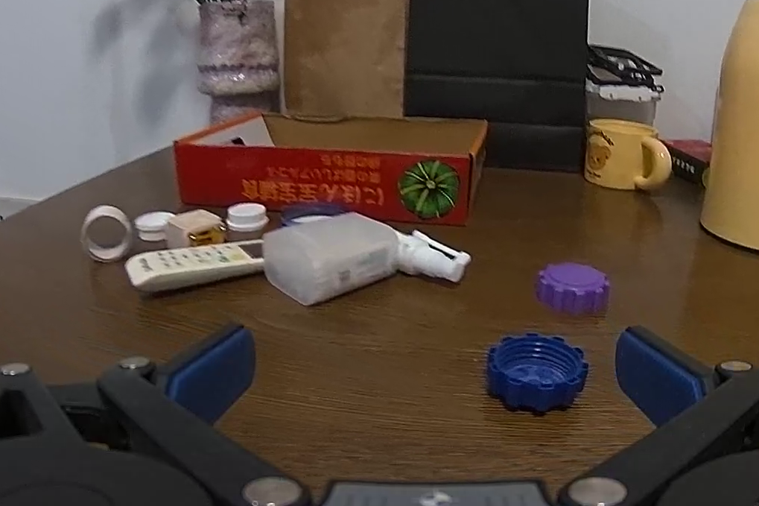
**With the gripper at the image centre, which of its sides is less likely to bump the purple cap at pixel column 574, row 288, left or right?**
left

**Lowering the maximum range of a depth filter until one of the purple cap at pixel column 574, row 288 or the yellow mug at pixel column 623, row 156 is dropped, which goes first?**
the yellow mug

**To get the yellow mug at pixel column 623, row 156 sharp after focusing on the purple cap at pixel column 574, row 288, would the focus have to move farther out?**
yes

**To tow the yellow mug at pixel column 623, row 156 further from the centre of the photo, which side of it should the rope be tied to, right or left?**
right

